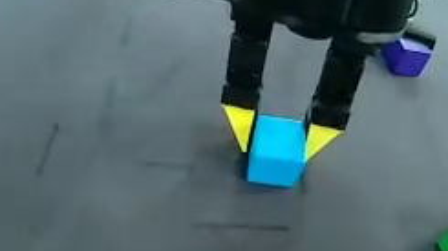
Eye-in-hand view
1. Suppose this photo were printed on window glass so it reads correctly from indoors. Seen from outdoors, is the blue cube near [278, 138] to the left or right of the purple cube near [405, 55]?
right
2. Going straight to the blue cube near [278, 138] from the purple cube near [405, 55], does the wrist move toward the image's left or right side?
left
